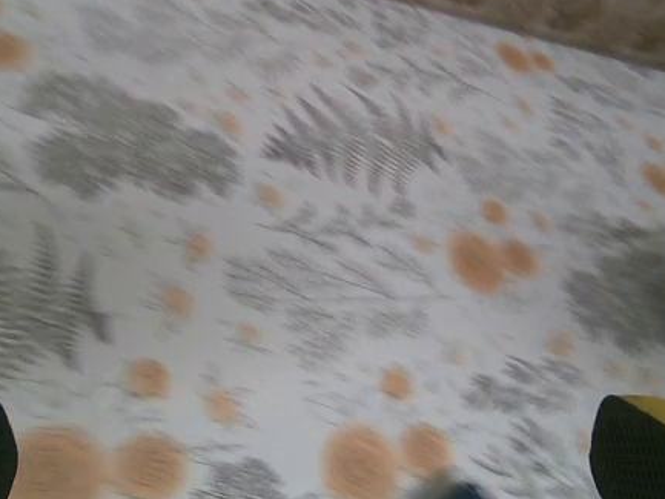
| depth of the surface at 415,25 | 536mm |
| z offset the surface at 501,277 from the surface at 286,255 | 74mm |
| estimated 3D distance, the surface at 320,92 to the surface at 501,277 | 184mm |
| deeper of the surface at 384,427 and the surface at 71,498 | the surface at 384,427 |
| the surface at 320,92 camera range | 435mm |
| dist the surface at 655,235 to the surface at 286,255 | 361mm |
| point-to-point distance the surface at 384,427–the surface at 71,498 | 159mm |
